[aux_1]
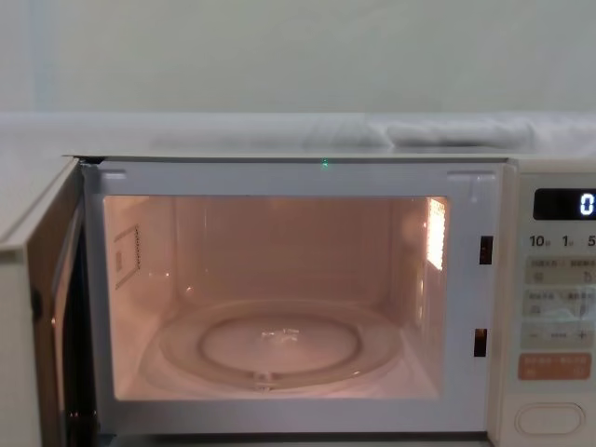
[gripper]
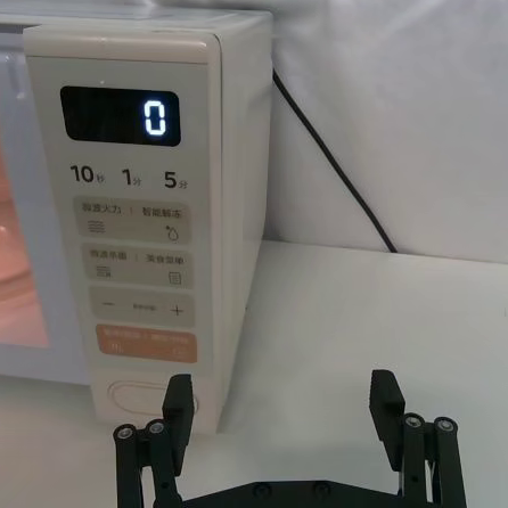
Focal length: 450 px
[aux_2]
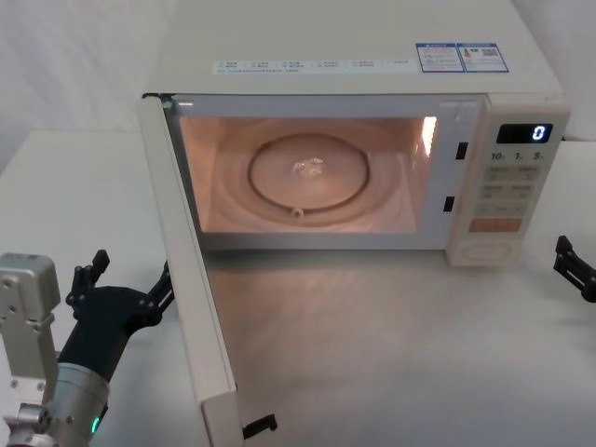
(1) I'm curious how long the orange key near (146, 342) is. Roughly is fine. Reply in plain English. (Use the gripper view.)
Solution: 6 centimetres or so.
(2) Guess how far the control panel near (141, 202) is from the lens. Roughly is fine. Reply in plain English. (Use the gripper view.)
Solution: 21 centimetres or so.
